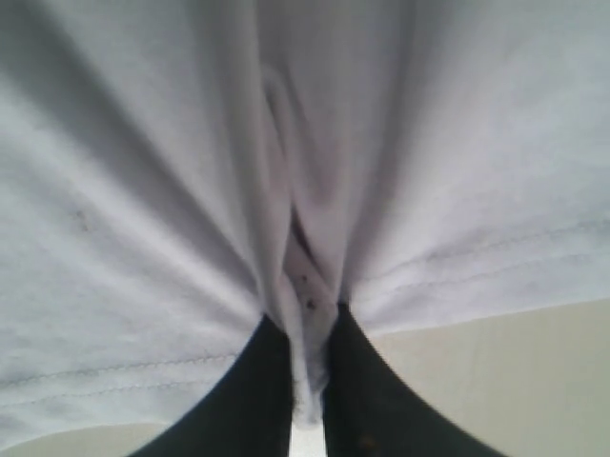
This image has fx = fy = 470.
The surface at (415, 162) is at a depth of 0.10 m.
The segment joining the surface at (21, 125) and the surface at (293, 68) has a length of 0.06 m.
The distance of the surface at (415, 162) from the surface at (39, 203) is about 0.09 m.
